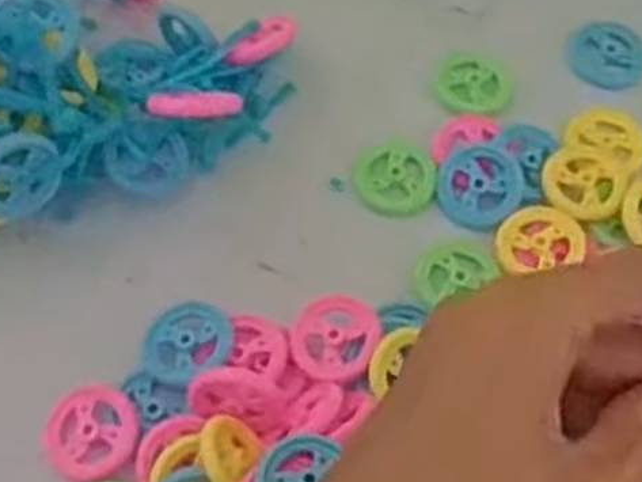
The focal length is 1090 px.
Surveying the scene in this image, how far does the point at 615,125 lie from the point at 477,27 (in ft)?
0.22

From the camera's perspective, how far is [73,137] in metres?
0.35

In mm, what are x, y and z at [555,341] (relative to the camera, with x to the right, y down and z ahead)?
(53, 23, 246)

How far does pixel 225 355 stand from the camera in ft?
1.14

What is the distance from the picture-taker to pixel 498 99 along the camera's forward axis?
40.4cm

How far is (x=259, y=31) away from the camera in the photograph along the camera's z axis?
1.245 ft

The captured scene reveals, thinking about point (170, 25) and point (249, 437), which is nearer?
point (249, 437)

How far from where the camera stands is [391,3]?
1.413ft

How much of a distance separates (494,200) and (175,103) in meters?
0.12

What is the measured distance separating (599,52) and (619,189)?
0.211 ft

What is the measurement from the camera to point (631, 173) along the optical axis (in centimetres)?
38.6

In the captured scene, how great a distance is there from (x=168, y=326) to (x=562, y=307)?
0.15 metres

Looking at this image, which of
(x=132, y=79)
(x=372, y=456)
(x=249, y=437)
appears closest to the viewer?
(x=372, y=456)

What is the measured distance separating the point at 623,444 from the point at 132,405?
15.7cm

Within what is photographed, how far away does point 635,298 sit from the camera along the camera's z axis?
257 millimetres

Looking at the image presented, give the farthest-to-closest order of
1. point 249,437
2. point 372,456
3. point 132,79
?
point 132,79 → point 249,437 → point 372,456

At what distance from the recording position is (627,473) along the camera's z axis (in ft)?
0.82

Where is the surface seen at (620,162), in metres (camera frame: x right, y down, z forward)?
(0.108, -0.028, 0.390)

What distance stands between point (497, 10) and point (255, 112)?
0.11 metres

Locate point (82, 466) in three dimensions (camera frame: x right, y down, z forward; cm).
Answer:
(-7.3, 6.9, 33.7)

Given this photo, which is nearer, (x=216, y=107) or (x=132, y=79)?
(x=216, y=107)

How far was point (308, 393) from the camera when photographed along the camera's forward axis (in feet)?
1.13

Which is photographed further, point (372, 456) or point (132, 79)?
point (132, 79)
